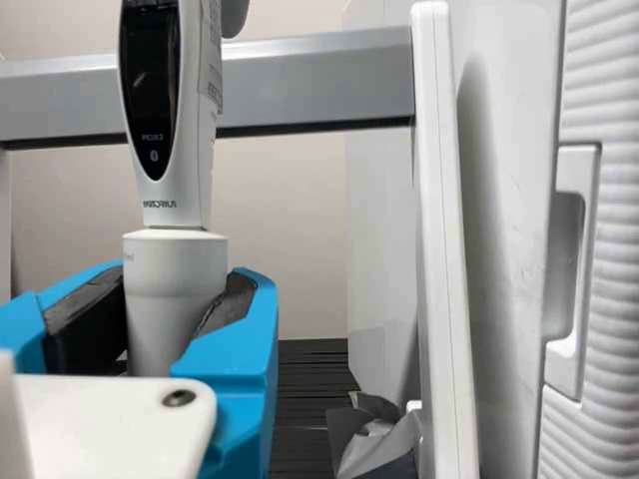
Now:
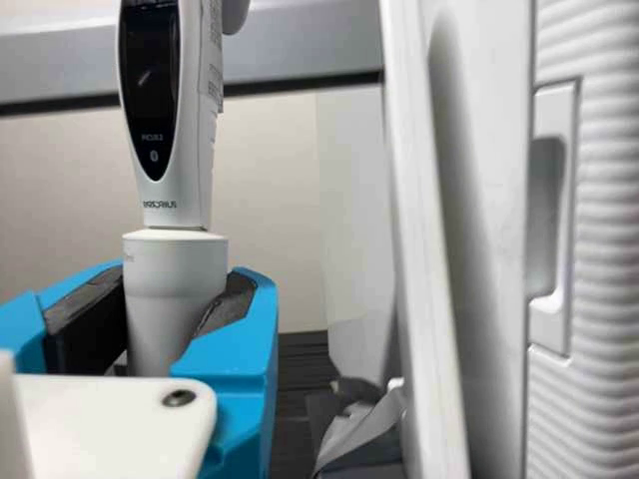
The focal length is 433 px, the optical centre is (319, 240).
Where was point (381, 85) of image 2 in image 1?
[411, 126]
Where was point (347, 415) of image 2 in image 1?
[366, 433]
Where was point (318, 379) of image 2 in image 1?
[335, 388]
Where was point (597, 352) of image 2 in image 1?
[606, 400]
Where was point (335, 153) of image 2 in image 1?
[364, 172]
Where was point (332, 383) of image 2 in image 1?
[351, 394]
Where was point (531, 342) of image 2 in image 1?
[545, 382]
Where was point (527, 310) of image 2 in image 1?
[543, 351]
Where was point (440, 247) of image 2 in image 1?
[461, 288]
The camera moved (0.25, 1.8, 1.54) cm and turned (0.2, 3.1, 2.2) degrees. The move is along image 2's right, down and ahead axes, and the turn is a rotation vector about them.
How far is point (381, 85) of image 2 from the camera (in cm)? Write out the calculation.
Same point in image 1: (411, 126)
Lens distortion: small
Corrected for the turn = (411, 126) rotated by (-0.2, -3.1, -2.2) degrees = (382, 126)
Parallax in y = 126 - 85 = 41 px
Pixels from centre = 126 - 240 = -114 px
Depth = (focal length × move down - pixels from centre × move ahead) / parallax = (433 × 1.8 - (-114) × 1.54) / 41 = (779.4 - (-175.56)) / 41 = 954.96 / 41 = 23.3 cm
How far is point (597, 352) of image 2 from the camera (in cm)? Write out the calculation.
Same point in image 1: (606, 400)
Lens distortion: small
Corrected for the turn = (606, 400) rotated by (-0.2, -3.1, -2.2) degrees = (579, 386)
Parallax in y = 386 - 352 = 34 px
Pixels from centre = 386 - 240 = 146 px
Depth = (focal length × move down - pixels from centre × move ahead) / parallax = (433 × 1.8 - 146 × 1.54) / 34 = (779.4 - 224.84) / 34 = 554.56 / 34 = 16.3 cm
